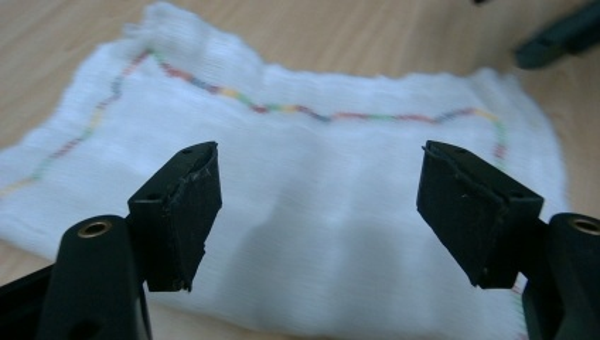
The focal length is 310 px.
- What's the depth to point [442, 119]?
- It's 0.177 m away.
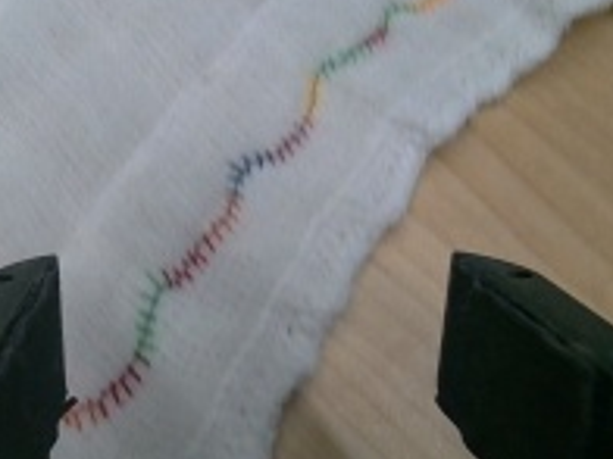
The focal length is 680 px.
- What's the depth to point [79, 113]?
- It's 0.144 m away.
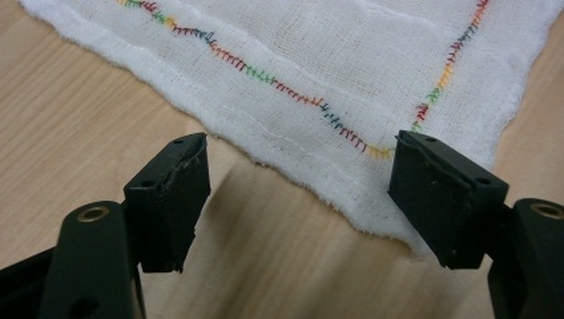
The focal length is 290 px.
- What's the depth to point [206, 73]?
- It's 0.126 m away.
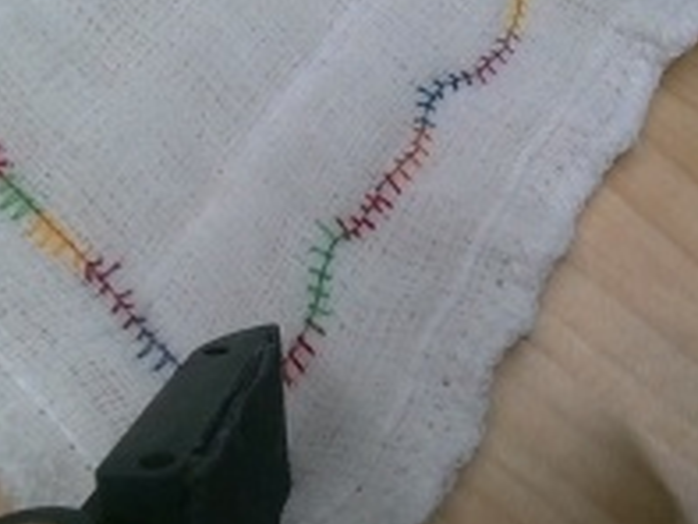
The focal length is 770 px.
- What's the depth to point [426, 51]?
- It's 0.139 m away.
